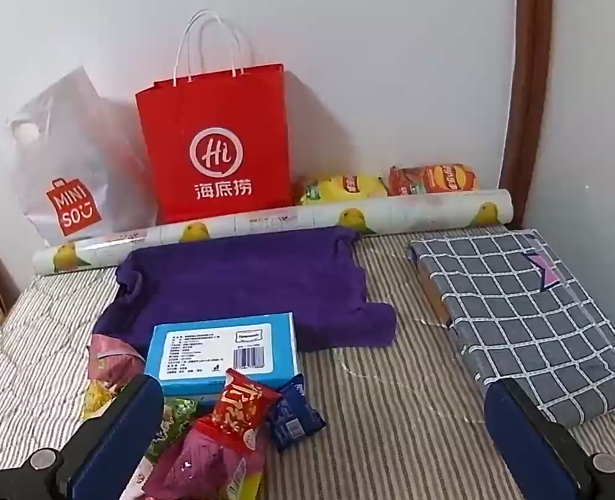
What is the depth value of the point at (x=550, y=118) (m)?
~0.607 m
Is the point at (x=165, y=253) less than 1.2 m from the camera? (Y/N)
Y
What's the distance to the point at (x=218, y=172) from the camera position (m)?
~0.595 m
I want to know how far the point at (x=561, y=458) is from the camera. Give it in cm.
~6.1 cm
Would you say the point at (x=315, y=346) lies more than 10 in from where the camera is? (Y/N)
Y
